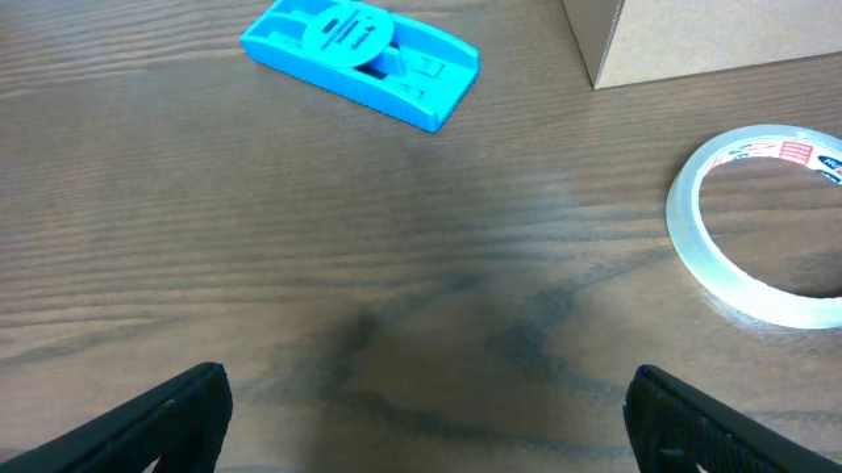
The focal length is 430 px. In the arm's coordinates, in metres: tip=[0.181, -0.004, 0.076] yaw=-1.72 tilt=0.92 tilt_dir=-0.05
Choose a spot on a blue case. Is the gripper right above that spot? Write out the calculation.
Blue case: pixel (349, 46)
Spot straight below the gripper: (447, 415)
Gap right in the picture ≈ -0.050 m
Gap up in the picture ≈ 0.187 m
Picture right, in the arm's axes = (cos(yaw), sin(yaw)) = (cos(-1.72), sin(-1.72)) = (-0.149, -0.989)
Picture up, in the arm's axes = (-sin(yaw), cos(yaw)) = (0.989, -0.149)
Move = gap right * picture right + gap up * picture up = -0.050 * (-0.149, -0.989) + 0.187 * (0.989, -0.149) = (0.192, 0.022) m
Goal = tip + move = (0.181, -0.004) + (0.192, 0.022) = (0.373, 0.018) m
Distance to move = sqrt(0.192^2 + 0.022^2) = 0.193 m
Lined up (within 0.02 m)? 0.193 >= 0.02, so no
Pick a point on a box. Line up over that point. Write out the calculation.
Box: pixel (650, 40)
Spot straight below the gripper: (447, 415)
Gap right in the picture ≈ 0.106 m
Gap up in the picture ≈ 0.171 m
Picture right, in the arm's axes = (cos(yaw), sin(yaw)) = (cos(-1.72), sin(-1.72)) = (-0.149, -0.989)
Picture up, in the arm's axes = (-sin(yaw), cos(yaw)) = (0.989, -0.149)
Move = gap right * picture right + gap up * picture up = 0.106 * (-0.149, -0.989) + 0.171 * (0.989, -0.149) = (0.153, -0.130) m
Goal = tip + move = (0.181, -0.004) + (0.153, -0.130) = (0.334, -0.134) m
Distance to move = sqrt(0.153^2 + (-0.130)^2) = 0.201 m
Lined up already (within 0.02 m)? 0.201 >= 0.02, so no
